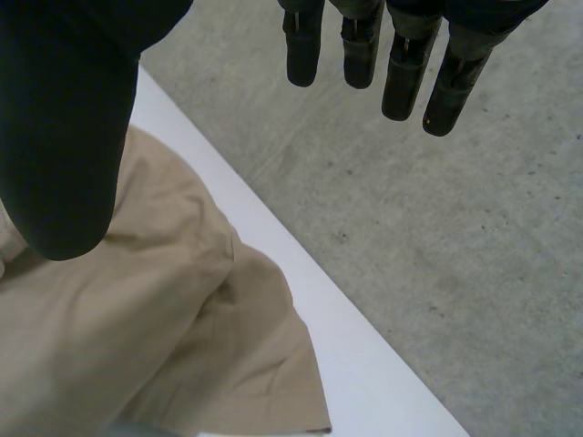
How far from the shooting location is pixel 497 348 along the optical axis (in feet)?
1.965

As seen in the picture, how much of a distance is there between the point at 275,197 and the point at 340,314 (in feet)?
0.857

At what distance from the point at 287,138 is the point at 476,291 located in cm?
43.6

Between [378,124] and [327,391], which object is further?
[378,124]

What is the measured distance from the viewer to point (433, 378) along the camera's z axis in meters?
0.646

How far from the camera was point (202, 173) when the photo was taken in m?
0.652

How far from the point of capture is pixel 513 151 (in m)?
0.556

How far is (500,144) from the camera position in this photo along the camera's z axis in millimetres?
562

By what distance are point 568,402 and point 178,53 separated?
38.19 inches

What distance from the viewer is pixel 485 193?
579mm

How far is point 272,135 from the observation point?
71.4cm

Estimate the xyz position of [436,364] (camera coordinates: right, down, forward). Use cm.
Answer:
(26.7, 26.8, 64.1)

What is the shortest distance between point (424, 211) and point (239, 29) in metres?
0.505

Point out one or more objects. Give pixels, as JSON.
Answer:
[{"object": "shorts", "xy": [137, 346]}]

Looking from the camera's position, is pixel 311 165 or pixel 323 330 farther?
pixel 311 165

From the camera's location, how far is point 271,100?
27.79 inches

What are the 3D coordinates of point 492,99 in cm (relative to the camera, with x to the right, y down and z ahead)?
(32.0, -18.2, 55.9)

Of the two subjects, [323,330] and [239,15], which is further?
[239,15]
